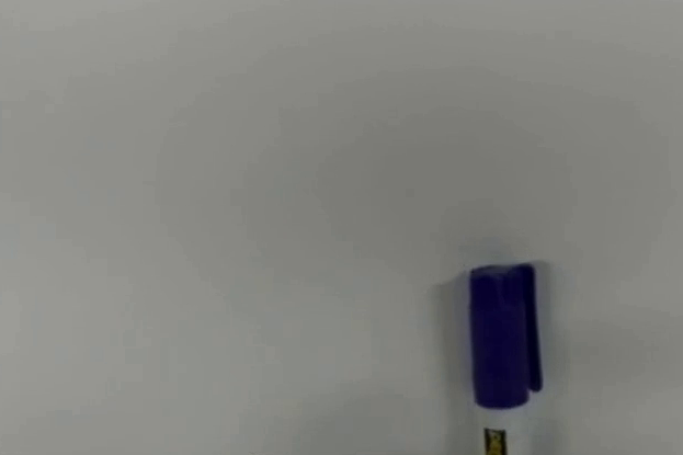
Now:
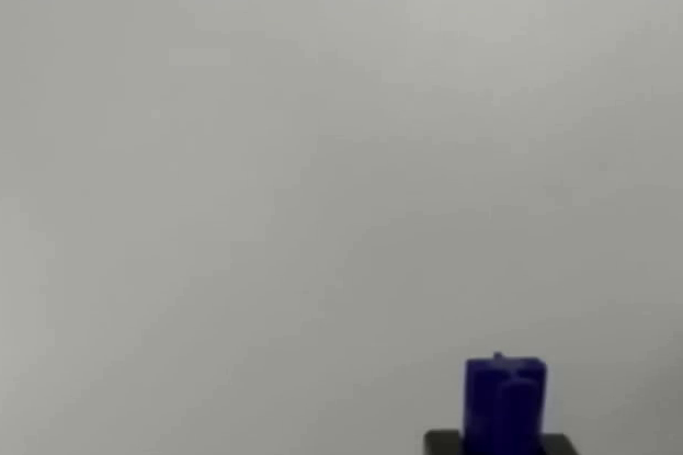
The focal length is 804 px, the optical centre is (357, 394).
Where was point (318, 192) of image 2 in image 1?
[330, 259]
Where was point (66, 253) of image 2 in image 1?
[42, 284]
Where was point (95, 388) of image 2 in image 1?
[66, 424]
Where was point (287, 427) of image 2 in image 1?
out of view
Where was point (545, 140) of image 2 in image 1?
[570, 241]
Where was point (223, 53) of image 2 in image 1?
[244, 95]
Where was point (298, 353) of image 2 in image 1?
[287, 414]
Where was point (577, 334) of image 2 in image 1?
[563, 427]
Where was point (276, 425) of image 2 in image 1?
out of view
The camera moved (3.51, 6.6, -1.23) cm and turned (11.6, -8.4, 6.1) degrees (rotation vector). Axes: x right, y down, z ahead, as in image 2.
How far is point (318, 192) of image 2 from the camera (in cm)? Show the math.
Match in image 1: (330, 259)
Lens distortion: small
Without the rotation = (330, 259) rotated by (-11.6, 8.4, -6.1) degrees = (443, 420)
Shift in y = 420 − 192 = 228 px
Pixels from centre = 420 − 394 = 26 px
Depth = (focal length × move down − pixels from centre × move ahead) / shift = (804 × 6.6 − 26 × (-1.23)) / 228 = (5306.4 − (-31.98)) / 228 = 5338.38 / 228 = 23.4 cm
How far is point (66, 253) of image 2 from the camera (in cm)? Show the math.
Match in image 1: (42, 284)
Lens distortion: small
Without the rotation = (42, 284) rotated by (-11.6, 8.4, -6.1) degrees = (171, 475)
Shift in y = 475 − 253 = 222 px
Pixels from centre = 475 − 394 = 81 px
Depth = (focal length × move down − pixels from centre × move ahead) / shift = (804 × 6.6 − 81 × (-1.23)) / 222 = (5306.4 − (-99.63)) / 222 = 5406.03 / 222 = 24.4 cm
